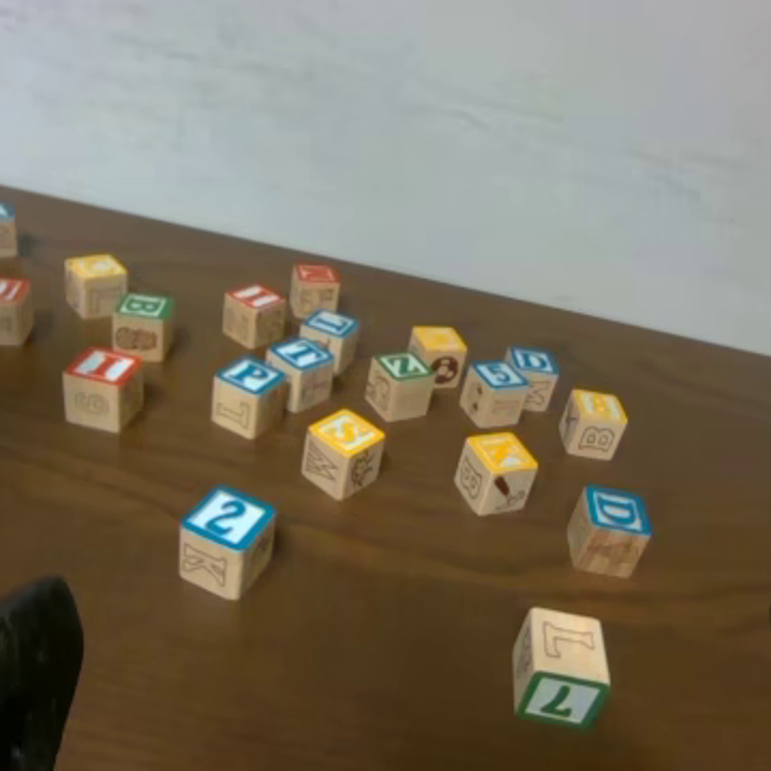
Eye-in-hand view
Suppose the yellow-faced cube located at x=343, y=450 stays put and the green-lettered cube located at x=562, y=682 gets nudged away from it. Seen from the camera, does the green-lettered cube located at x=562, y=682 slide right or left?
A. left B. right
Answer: B
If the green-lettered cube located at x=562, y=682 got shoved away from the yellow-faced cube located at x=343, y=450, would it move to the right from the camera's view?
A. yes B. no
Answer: A
